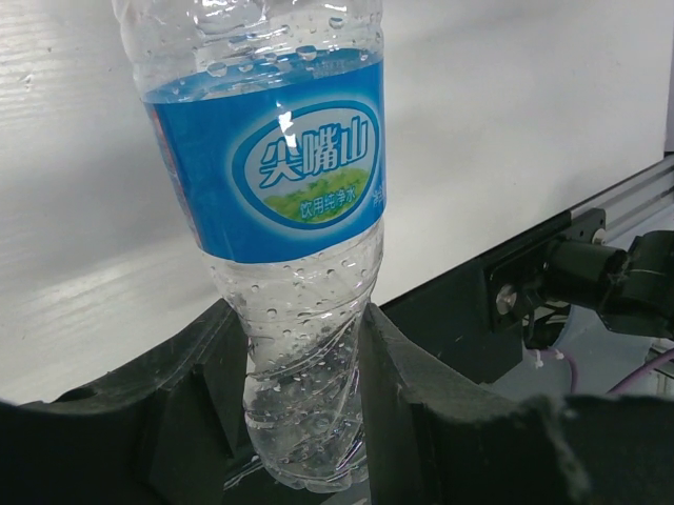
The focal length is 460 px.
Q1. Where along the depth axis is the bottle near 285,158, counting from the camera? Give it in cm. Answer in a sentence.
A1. The picture puts the bottle near 285,158 at a depth of 9.7 centimeters.

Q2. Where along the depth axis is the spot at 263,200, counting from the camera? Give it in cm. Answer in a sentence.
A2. The picture puts the spot at 263,200 at a depth of 10.0 centimeters.

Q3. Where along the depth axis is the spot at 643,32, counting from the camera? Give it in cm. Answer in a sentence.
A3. The picture puts the spot at 643,32 at a depth of 50.1 centimeters.

